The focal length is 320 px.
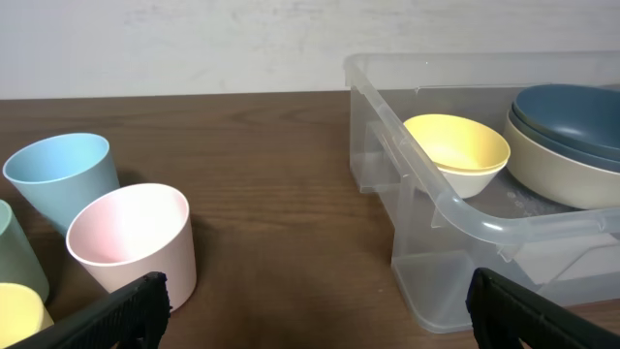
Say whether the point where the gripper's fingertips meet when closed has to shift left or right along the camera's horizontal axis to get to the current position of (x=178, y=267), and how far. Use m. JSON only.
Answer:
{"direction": "left", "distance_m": 0.095}

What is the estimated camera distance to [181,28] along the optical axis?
50.1cm

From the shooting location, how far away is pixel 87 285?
0.268m

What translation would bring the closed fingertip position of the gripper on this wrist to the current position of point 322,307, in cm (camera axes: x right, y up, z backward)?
(0.9, -7.5, -16.1)

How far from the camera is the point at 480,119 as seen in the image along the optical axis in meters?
0.410

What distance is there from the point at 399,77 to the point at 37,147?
36.6cm

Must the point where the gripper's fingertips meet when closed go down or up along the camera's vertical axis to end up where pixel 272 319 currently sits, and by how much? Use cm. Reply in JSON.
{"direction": "down", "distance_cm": 8.0}

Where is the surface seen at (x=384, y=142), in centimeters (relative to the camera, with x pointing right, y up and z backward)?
(5.8, 2.7, -25.4)

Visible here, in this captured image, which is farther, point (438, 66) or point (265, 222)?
point (438, 66)

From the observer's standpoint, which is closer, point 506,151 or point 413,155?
point 413,155

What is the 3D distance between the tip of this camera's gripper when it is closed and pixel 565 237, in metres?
0.139

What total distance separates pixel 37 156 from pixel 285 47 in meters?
0.384

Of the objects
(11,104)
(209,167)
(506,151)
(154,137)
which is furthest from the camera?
(11,104)

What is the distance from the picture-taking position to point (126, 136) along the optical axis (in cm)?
45.6

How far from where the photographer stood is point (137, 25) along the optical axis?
0.491 m

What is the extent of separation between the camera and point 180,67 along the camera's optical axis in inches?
21.17

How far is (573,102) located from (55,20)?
74.2 cm

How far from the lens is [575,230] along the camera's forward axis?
0.509 ft

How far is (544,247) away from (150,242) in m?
0.279

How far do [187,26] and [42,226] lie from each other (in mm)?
351

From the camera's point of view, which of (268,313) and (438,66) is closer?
(268,313)

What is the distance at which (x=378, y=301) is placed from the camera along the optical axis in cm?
26.2

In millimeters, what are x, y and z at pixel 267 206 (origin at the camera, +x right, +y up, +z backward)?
(-49, -34, -349)

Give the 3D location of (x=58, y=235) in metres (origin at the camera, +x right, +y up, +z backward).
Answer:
(-0.252, -0.059, -0.309)

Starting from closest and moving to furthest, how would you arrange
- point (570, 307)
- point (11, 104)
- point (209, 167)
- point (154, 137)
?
point (570, 307) < point (209, 167) < point (154, 137) < point (11, 104)

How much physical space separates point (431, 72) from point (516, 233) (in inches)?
10.40

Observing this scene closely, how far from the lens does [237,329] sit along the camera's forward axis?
0.790 ft
